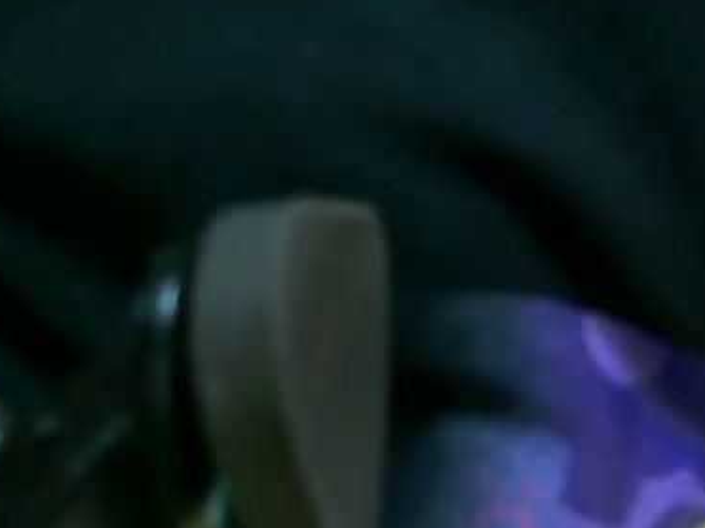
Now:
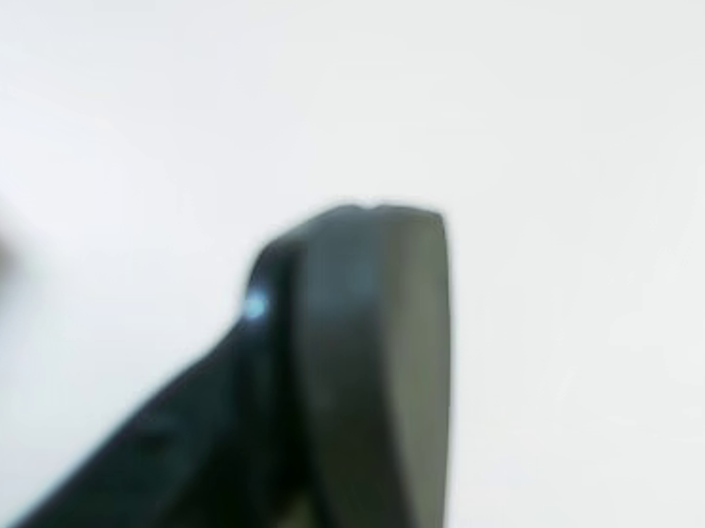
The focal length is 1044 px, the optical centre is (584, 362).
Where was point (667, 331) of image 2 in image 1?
out of view
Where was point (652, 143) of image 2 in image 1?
out of view
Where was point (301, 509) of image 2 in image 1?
on the gripper
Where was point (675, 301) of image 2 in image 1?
out of view
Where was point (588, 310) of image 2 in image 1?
out of view
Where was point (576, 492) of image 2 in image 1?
out of view
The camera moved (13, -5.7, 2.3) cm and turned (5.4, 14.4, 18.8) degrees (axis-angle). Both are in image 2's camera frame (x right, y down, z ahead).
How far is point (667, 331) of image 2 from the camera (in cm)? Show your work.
Match in image 1: out of view, so can't triangulate
Depth: about 23.0 cm
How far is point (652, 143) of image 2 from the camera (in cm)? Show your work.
Match in image 1: out of view, so can't triangulate
Depth: about 24.9 cm
